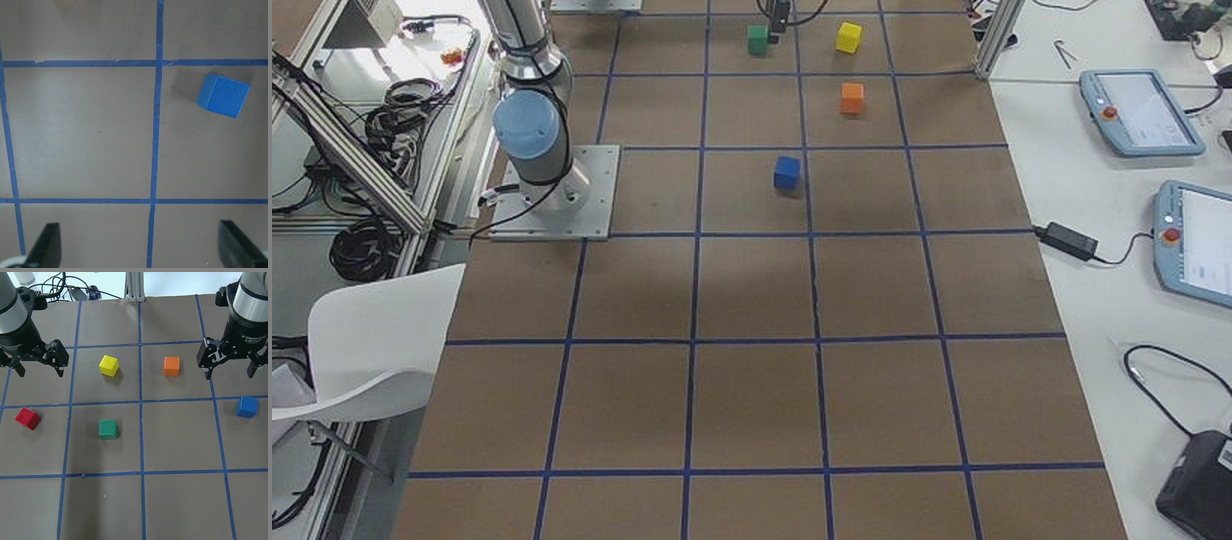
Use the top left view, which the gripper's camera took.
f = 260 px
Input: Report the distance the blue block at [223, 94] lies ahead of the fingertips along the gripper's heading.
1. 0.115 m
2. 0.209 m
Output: 2. 0.209 m
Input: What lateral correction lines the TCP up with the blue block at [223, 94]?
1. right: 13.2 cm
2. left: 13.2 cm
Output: 1. right: 13.2 cm
